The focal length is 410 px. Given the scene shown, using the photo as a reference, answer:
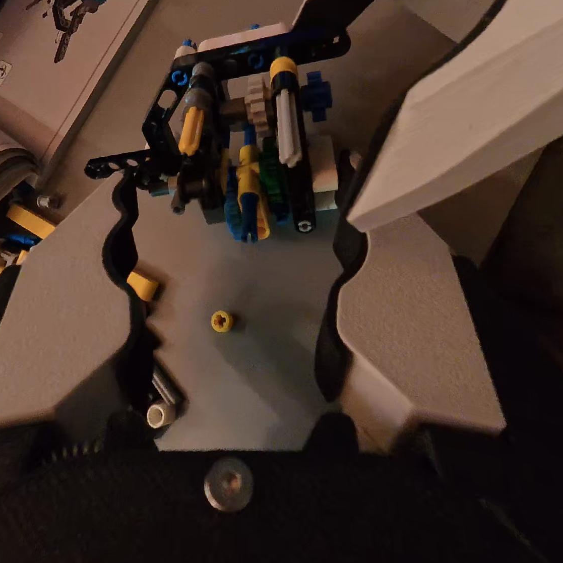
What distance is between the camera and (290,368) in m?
0.149

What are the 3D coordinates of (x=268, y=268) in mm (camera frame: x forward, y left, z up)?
(154, 6, 7)

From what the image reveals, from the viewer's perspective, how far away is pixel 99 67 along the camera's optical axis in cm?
18.8

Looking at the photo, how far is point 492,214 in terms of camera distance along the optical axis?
13.3cm

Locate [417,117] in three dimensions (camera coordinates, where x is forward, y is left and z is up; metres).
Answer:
(0.070, -0.024, 0.030)

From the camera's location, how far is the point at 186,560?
0.162ft

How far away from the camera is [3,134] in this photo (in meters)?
0.185

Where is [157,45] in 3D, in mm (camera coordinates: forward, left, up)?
(184, 64, 122)

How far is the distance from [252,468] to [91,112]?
0.201 m

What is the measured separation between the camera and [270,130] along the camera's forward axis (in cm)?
11.2

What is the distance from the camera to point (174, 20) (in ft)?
0.598

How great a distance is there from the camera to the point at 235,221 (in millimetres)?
128

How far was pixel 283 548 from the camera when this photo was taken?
0.051m
